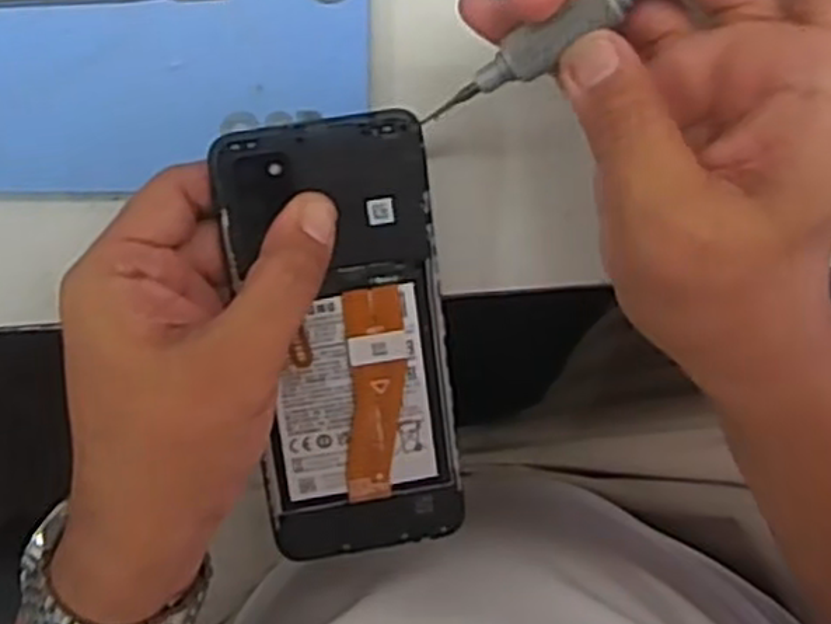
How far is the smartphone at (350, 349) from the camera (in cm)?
33.8
